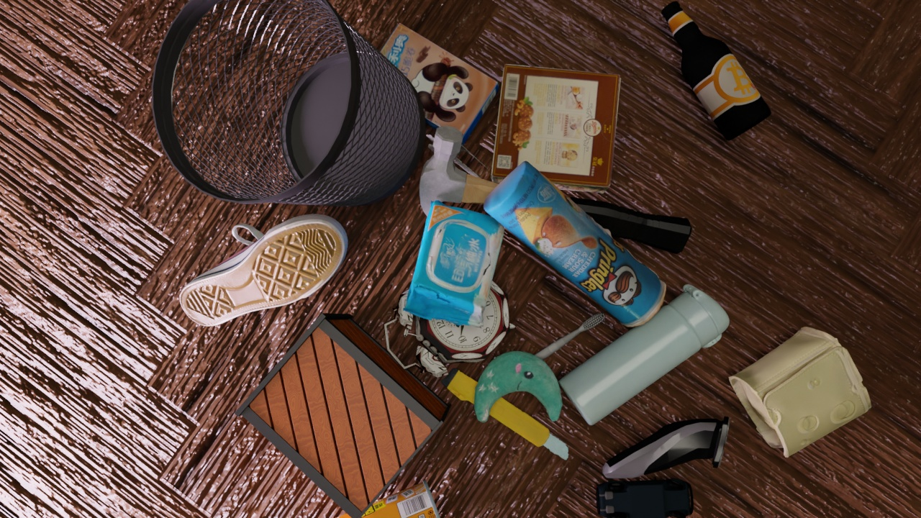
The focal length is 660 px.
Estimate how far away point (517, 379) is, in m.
0.772
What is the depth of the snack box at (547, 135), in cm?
82.2
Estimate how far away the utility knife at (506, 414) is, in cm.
80.8
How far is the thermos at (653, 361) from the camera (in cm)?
78.3
